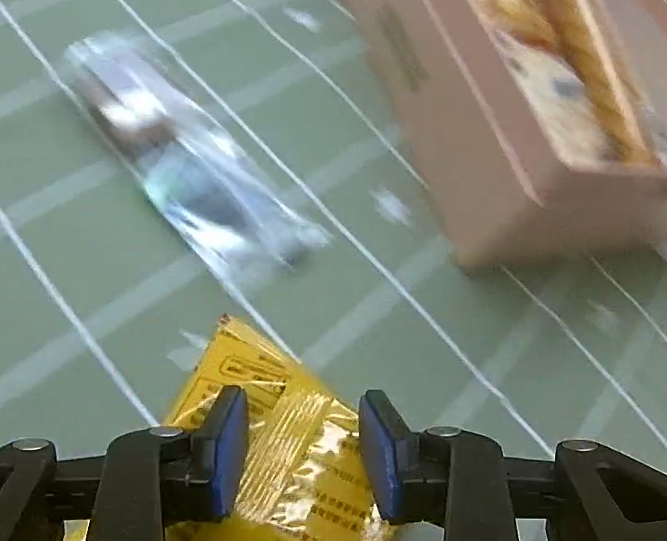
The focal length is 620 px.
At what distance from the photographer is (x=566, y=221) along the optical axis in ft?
0.76

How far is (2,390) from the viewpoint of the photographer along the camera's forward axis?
0.16m

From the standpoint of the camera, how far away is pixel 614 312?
0.879ft

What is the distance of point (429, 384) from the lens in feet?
0.71

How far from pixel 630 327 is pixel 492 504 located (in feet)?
0.74

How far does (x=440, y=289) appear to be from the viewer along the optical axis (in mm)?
237

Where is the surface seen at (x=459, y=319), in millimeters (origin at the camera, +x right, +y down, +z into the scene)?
(48, 19, 234)

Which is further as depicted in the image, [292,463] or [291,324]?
[291,324]

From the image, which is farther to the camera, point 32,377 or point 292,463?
point 32,377

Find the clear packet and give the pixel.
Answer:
[191,155]

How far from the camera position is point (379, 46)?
0.926 feet

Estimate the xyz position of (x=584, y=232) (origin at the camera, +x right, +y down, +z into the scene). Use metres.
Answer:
(0.107, -0.016, 0.251)

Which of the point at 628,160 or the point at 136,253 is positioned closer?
the point at 136,253

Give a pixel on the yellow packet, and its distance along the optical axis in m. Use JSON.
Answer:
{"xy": [290, 454], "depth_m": 0.131}

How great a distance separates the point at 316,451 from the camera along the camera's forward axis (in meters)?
0.13

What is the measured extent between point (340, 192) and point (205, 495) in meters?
0.17

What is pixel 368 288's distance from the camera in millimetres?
226

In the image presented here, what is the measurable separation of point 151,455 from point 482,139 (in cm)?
17.5

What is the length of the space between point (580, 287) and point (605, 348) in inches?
1.20
